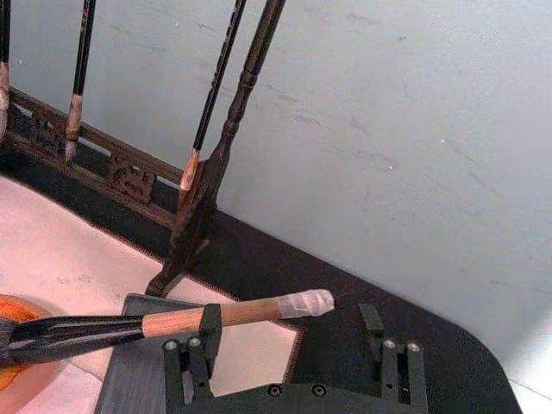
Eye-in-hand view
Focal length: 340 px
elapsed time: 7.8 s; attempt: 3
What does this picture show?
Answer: It shows a black gripper next to a large brush lying over a dark table, with more brushes hanging from a dark carved stand behind it.
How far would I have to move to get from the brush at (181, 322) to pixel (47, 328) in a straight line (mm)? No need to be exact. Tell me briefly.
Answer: Approximately 75 millimeters.
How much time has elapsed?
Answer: 7.8 seconds have elapsed.
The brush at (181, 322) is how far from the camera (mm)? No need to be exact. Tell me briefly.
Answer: Close to 201 millimeters.
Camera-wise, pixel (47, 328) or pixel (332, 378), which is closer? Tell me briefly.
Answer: The closer one is pixel (47, 328).
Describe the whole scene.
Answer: A large brush with a black and light wood handle lies across a dark grey object, with its pale, wrapped-looking end near the open jaws of a black gripper. Behind it, several thinner brushes hang from a dark carved stand on a black table with a pale mat. A plain, scuffed grey-blue wall fills the background.
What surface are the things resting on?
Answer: A dark table with a pale mat.
